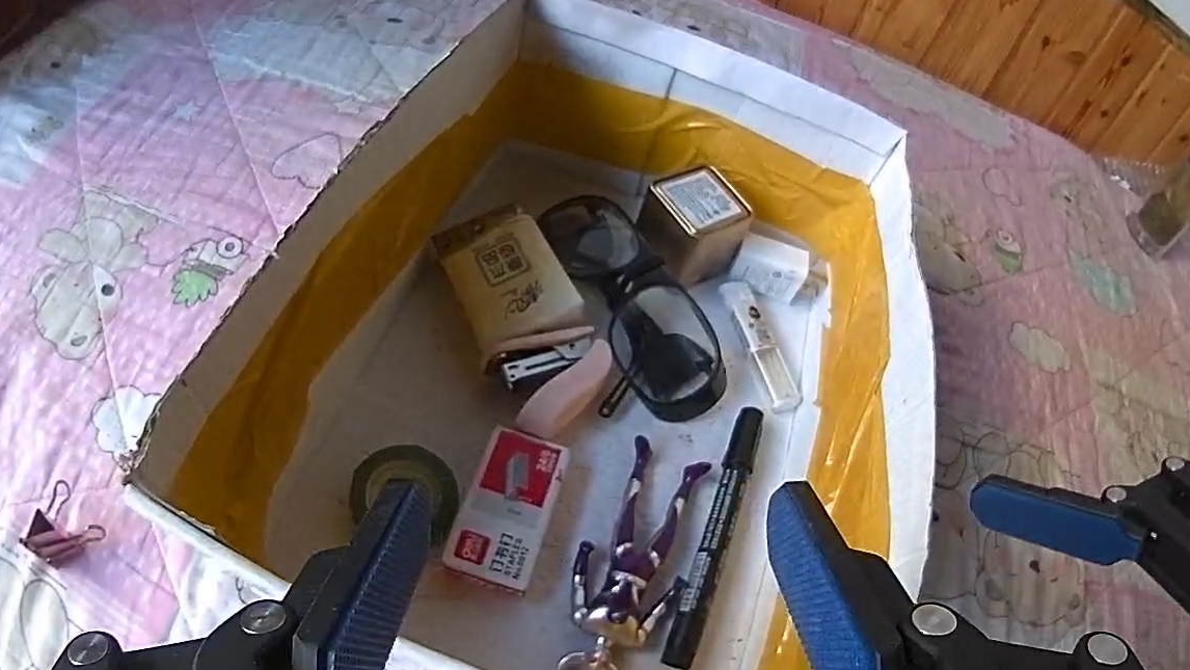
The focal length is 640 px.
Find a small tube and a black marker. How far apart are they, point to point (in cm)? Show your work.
Small tube: pixel (759, 340), depth: about 35.7 cm
Black marker: pixel (742, 448), depth: about 30.9 cm
Offset across the image: about 5.6 cm
Depth offset = 35.7 - 30.9 = 4.8 cm
Straight-line distance = sqrt(offset across the image^2 + depth offset^2) = sqrt(5.6^2 + 4.8^2) = 7.4 cm
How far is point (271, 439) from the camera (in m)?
0.23
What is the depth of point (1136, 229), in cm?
56.7
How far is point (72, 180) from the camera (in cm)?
33.1
